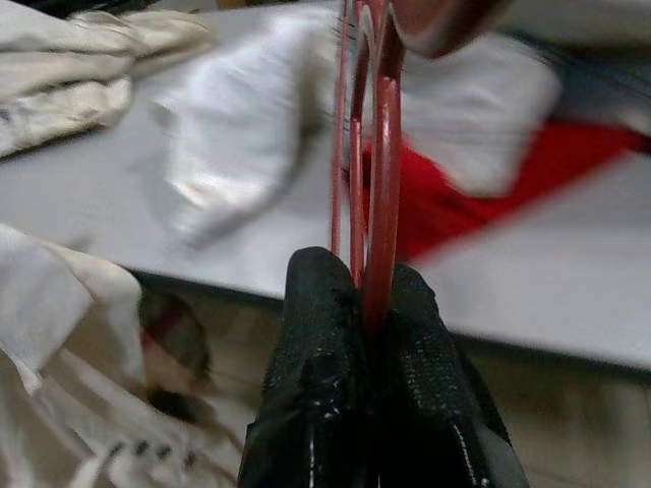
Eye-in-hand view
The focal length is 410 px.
**What distance separates the surface at (246, 64) from the surface at (210, 195)?
(A) 5 centimetres (B) 15 centimetres (C) 9 centimetres (D) 3 centimetres**
(C) 9 centimetres

**What distance separates the surface at (98, 99) from the surface at (633, 134)?
(A) 75 centimetres (B) 50 centimetres**
(B) 50 centimetres

**What distance separates the surface at (213, 188) from the surface at (91, 98)?
(A) 48 centimetres (B) 29 centimetres**
(B) 29 centimetres

**Can you tell how far the surface at (606, 107) is from the camera?
(A) 8 centimetres (B) 5 centimetres (C) 14 centimetres (D) 25 centimetres**
(D) 25 centimetres

**Please tell me the depth of the surface at (91, 98) as seen from the camera.
(A) 46 centimetres (B) 71 centimetres (C) 110 centimetres (D) 169 centimetres**
(A) 46 centimetres

**Which would the camera see as farther away: the surface at (213, 188) or the surface at (98, 99)?
(A) the surface at (213, 188) (B) the surface at (98, 99)**
(B) the surface at (98, 99)

**How far away from the viewer does the surface at (246, 64) sit?
(A) 60 centimetres (B) 131 centimetres (C) 12 centimetres (D) 27 centimetres**
(D) 27 centimetres

**the camera and the surface at (633, 134) less than 50 centimetres apart?
(A) Yes (B) No**
(A) Yes

